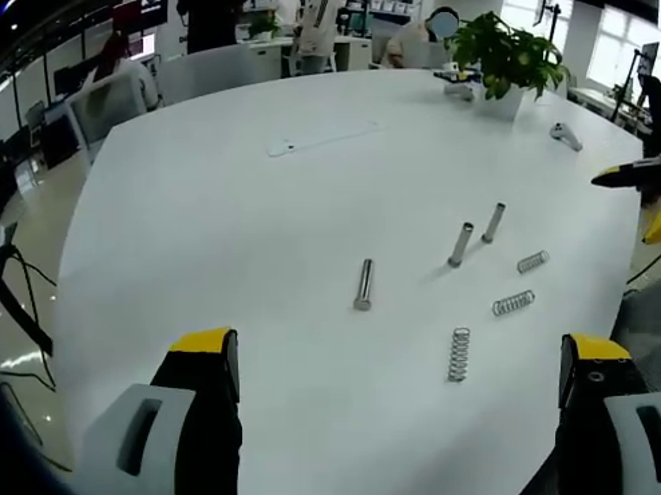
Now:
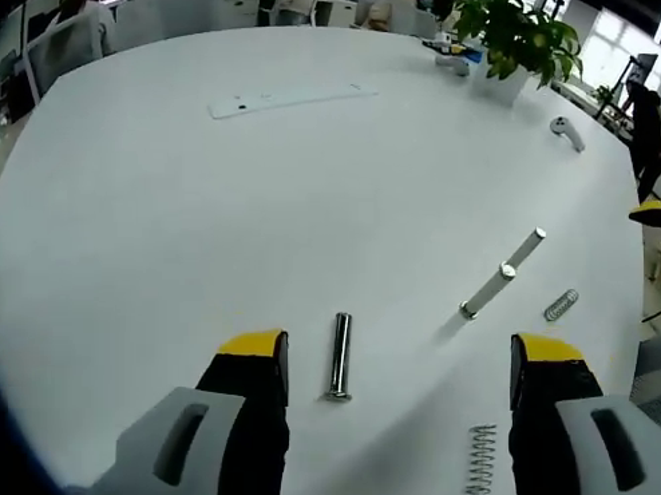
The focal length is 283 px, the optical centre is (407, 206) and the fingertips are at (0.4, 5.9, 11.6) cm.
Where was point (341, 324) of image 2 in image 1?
[368, 265]
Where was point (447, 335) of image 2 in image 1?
[438, 275]
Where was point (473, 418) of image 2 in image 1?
[453, 327]
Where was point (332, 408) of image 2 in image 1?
[360, 312]
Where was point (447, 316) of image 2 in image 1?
[439, 264]
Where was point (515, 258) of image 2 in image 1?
[490, 227]
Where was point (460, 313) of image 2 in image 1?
[448, 263]
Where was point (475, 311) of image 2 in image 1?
[459, 261]
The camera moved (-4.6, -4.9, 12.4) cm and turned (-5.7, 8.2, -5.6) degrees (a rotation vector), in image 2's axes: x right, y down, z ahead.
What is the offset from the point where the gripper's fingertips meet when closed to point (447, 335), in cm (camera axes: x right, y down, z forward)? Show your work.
Same point in image 1: (438, 275)
Lens distortion: too large to triangulate
Estimated depth ≈ 19.4 cm
Right of the camera ≈ 3.0 cm
Down from the camera ≈ 9.6 cm
Offset = (right, down, depth) − fingertips = (3.0, 9.6, 19.4) − (0.4, 5.9, 11.6) = (2.6, 3.7, 7.8) cm
Between the fingers? no
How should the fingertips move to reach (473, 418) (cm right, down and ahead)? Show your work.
Same point in image 1: (453, 327)
Lens distortion: too large to triangulate
Estimated depth ≈ 14.9 cm
Right of the camera ≈ 4.4 cm
Down from the camera ≈ 14.4 cm
Offset = (right, down, depth) − fingertips = (4.4, 14.4, 14.9) − (0.4, 5.9, 11.6) = (4.0, 8.5, 3.3) cm
Between the fingers? no
